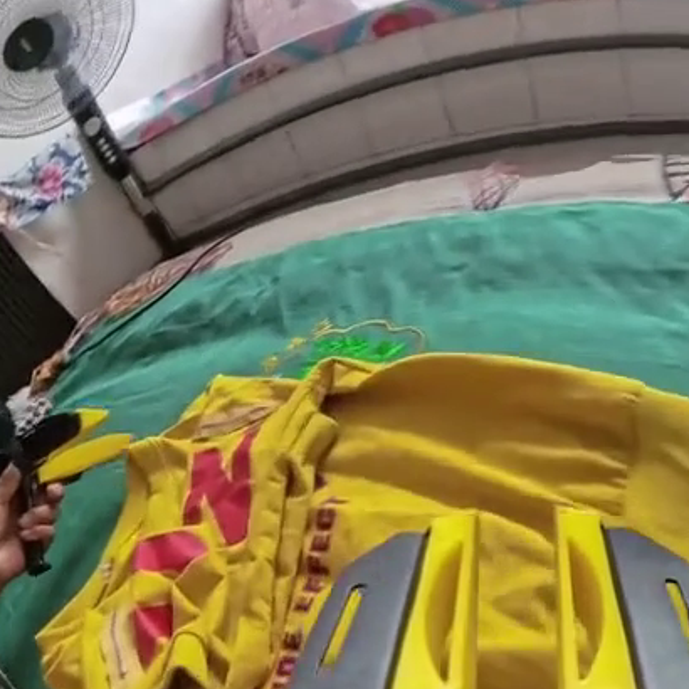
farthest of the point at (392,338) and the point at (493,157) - The point at (493,157)
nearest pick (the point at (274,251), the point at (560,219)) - The point at (560,219)
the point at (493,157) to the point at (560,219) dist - 1046 mm
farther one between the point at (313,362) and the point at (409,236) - The point at (409,236)
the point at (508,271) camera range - 692 mm
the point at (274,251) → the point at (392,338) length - 641 mm
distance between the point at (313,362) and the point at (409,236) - 308 mm
